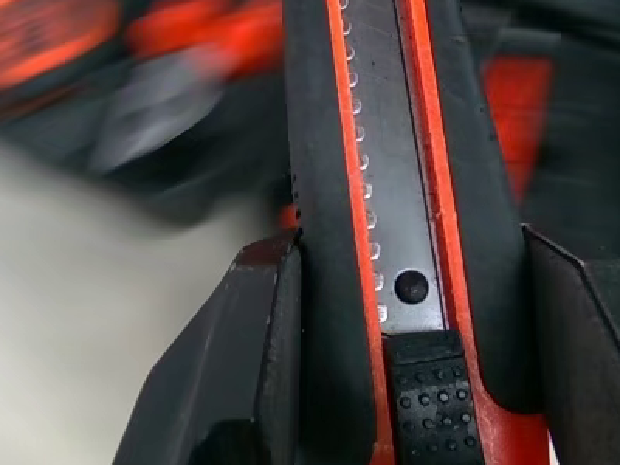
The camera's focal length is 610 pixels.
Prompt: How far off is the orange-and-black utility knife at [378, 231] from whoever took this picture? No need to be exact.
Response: 9cm.

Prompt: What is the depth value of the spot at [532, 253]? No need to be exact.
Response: 9cm.

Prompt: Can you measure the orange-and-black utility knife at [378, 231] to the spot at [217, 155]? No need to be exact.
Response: 11cm.

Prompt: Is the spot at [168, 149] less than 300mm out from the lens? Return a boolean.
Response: True

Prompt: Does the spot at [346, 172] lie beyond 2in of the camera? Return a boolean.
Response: True

